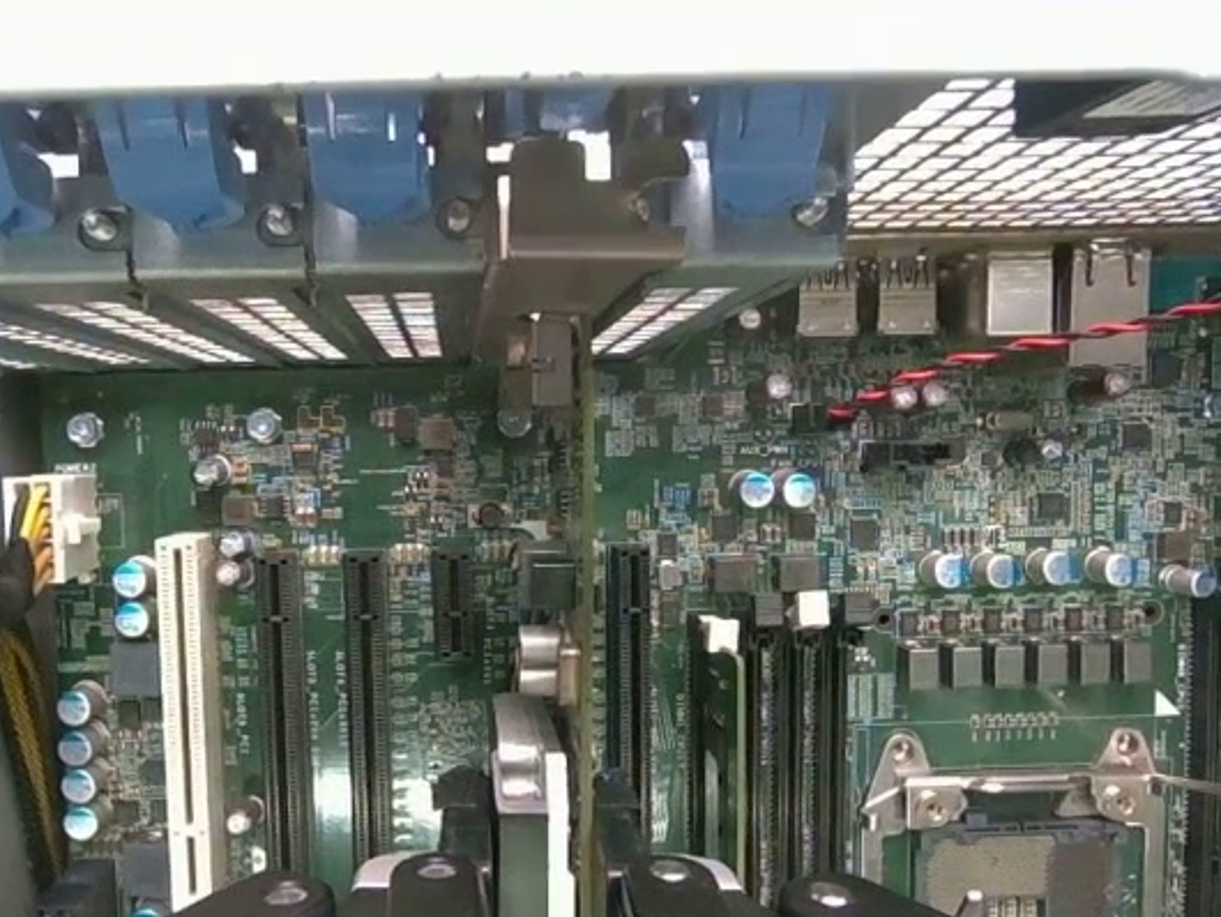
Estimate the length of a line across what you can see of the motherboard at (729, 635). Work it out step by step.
Physical span ≈ 27.5 cm
Edge pixels: (59, 594), (1193, 665)
Span in pixels = sqrt((1193 - 59)^2 + (665 - 594)^2) = 1136 px
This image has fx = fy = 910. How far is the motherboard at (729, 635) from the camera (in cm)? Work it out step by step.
Distance = focal length * physical span / span in pixels = 910 * 27.5 / 1136 = 22.0 cm
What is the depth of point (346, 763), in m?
0.217
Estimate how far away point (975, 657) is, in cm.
21.1
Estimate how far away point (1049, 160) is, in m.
0.132
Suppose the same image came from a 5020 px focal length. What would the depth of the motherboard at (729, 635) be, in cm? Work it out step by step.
Distance = focal length * physical span / span in pixels = 5020 * 27.5 / 1136 = 121.5 cm
